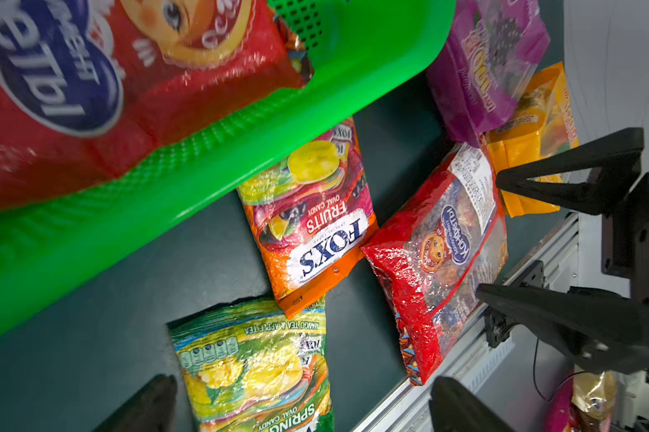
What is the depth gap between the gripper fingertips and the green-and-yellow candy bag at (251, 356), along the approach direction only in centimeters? 9.6 centimetres
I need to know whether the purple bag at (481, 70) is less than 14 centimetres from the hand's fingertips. No
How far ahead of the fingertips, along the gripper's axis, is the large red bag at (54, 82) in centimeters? 7.7 centimetres
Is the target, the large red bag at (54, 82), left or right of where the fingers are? Left
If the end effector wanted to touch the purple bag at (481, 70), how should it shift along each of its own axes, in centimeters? Right 18.1 centimetres; up 9.9 centimetres; forward 26.7 centimetres
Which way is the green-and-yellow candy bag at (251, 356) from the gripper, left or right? Left
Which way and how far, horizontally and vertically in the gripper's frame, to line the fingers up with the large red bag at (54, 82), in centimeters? Left 11.0 centimetres; up 8.8 centimetres
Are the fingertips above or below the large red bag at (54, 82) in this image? Below
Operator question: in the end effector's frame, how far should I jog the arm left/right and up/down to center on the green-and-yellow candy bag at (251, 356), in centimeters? Left 4.2 centimetres; down 9.1 centimetres
